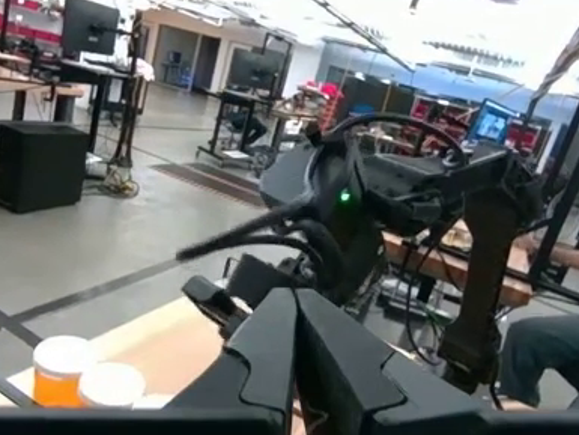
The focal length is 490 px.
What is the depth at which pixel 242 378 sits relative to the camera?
65 mm

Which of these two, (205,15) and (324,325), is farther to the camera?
(205,15)

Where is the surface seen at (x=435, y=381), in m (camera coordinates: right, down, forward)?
(0.019, 0.022, 0.065)

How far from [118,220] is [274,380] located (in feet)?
12.374

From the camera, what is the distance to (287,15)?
4973 millimetres

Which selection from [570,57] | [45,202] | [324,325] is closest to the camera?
[324,325]

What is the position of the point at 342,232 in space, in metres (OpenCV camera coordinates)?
(0.038, 0.011, 0.365)

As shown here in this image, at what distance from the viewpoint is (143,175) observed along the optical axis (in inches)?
194.85

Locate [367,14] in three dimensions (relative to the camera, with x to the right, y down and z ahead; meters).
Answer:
(0.761, -2.000, 4.890)

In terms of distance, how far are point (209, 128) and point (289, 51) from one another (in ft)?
4.672

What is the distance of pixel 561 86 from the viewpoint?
4559 millimetres

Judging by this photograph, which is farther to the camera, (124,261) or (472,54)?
(472,54)

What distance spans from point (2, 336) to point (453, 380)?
189.6 cm

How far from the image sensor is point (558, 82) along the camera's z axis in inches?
178.76

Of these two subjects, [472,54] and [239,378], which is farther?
[472,54]

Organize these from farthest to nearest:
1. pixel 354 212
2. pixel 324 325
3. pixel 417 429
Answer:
pixel 354 212
pixel 324 325
pixel 417 429

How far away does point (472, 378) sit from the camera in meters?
0.763

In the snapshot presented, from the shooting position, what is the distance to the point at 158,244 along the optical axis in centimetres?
339.0

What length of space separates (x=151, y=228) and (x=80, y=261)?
0.876 meters

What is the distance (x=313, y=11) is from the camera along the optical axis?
493.9 centimetres

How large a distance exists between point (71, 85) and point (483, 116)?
3.085 metres

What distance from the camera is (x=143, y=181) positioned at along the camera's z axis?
4.726 meters

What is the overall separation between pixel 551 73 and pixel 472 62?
676mm
